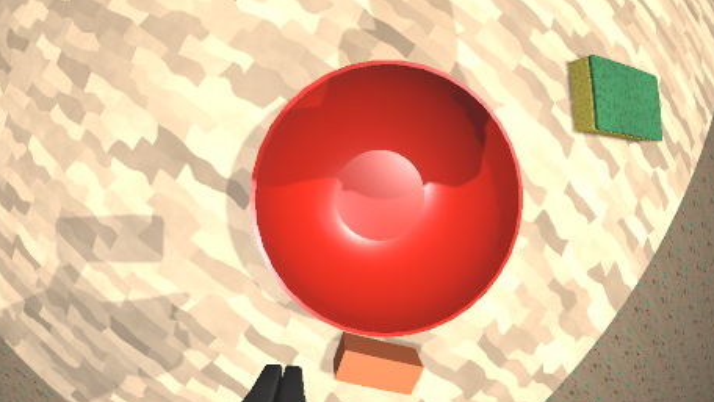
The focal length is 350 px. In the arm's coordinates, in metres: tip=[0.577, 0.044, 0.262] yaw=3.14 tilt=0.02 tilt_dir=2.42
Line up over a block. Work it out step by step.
Block: at (376, 363)
Spot straight below the gripper: (308, 243)
Gap right in the image ≈ 0.057 m
Gap up in the image ≈ -0.094 m
Image right, in the arm's axes = (cos(yaw), sin(yaw)) = (cos(3.14), sin(3.14)) = (-1.000, 0.002)
Image up, in the arm's axes = (-sin(yaw), cos(yaw)) = (-0.002, -1.000)
Move = gap right * image right + gap up * image up = 0.057 * (-1.000, 0.002) + (-0.094) * (-0.002, -1.000) = (-0.057, 0.094) m
New position = tip + move = (0.577, 0.044) + (-0.057, 0.094) = (0.520, 0.138) m
Distance to move = sqrt((-0.057)^2 + 0.094^2) = 0.110 m
Lined up already (within 0.02 m)? 0.110 >= 0.02, so no
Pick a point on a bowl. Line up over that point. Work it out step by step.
Bowl: at (385, 197)
Spot straight below the gripper: (308, 243)
Gap right in the image ≈ 0.059 m
Gap up in the image ≈ 0.035 m
Image right, in the arm's axes = (cos(yaw), sin(yaw)) = (cos(3.14), sin(3.14)) = (-1.000, 0.002)
Image up, in the arm's axes = (-sin(yaw), cos(yaw)) = (-0.002, -1.000)
Move = gap right * image right + gap up * image up = 0.059 * (-1.000, 0.002) + 0.035 * (-0.002, -1.000) = (-0.059, -0.035) m
New position = tip + move = (0.577, 0.044) + (-0.059, -0.035) = (0.518, 0.009) m
Distance to move = sqrt((-0.059)^2 + (-0.035)^2) = 0.069 m
Lined up already (within 0.02 m)? 0.069 >= 0.02, so no
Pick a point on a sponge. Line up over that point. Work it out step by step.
Sponge: at (616, 100)
Spot straight below the gripper: (308, 243)
Gap right in the image ≈ 0.269 m
Gap up in the image ≈ 0.141 m
Image right, in the arm's axes = (cos(yaw), sin(yaw)) = (cos(3.14), sin(3.14)) = (-1.000, 0.002)
Image up, in the arm's axes = (-sin(yaw), cos(yaw)) = (-0.002, -1.000)
Move = gap right * image right + gap up * image up = 0.269 * (-1.000, 0.002) + 0.141 * (-0.002, -1.000) = (-0.269, -0.140) m
New position = tip + move = (0.577, 0.044) + (-0.269, -0.140) = (0.308, -0.096) m
Distance to move = sqrt((-0.269)^2 + (-0.140)^2) = 0.303 m
Lined up already (within 0.02 m)? 0.303 >= 0.02, so no
